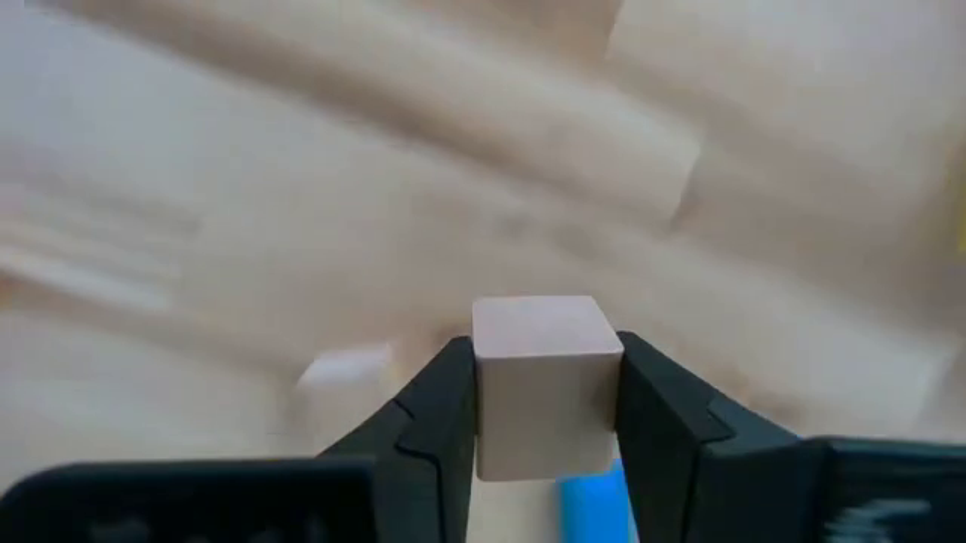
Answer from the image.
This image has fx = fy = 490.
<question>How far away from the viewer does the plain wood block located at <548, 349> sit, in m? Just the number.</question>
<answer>0.090</answer>
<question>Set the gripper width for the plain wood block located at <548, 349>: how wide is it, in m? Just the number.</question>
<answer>0.026</answer>
